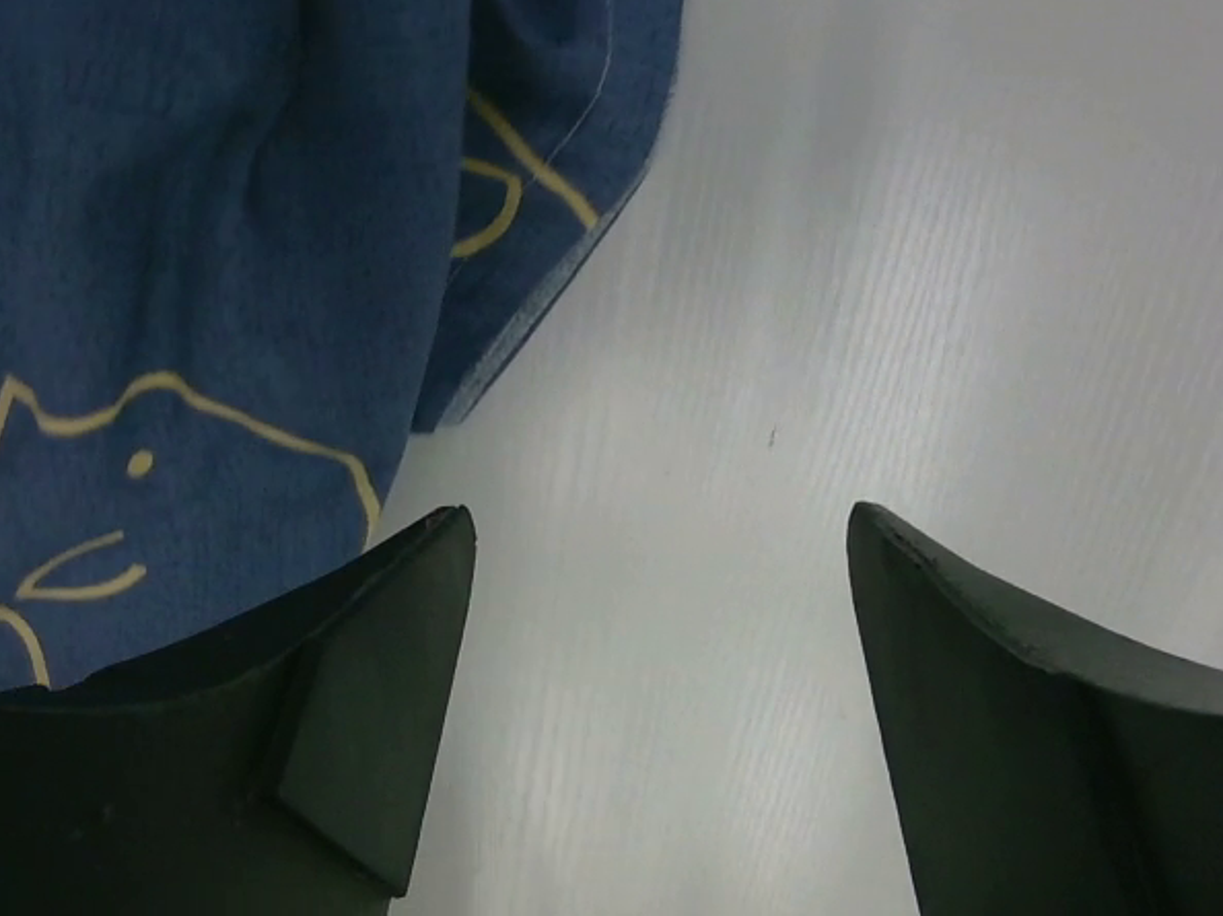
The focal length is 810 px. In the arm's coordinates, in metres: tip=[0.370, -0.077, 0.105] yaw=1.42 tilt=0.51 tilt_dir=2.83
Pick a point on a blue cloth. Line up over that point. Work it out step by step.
Blue cloth: at (305, 165)
Spot straight below the gripper: (634, 383)
Error right in the image: about -0.070 m
Error up in the image: about 0.062 m
Image right, in the arm's axes = (cos(yaw), sin(yaw)) = (cos(1.42), sin(1.42)) = (0.150, 0.989)
Image up, in the arm's axes = (-sin(yaw), cos(yaw)) = (-0.989, 0.150)
Move = error right * image right + error up * image up = -0.070 * (0.150, 0.989) + 0.062 * (-0.989, 0.150) = (-0.072, -0.060) m
New position = tip + move = (0.370, -0.077) + (-0.072, -0.060) = (0.298, -0.137) m
Length of the move = sqrt((-0.072)^2 + (-0.060)^2) = 0.094 m
Already lined up (within 0.02 m)? 0.094 >= 0.02, so no
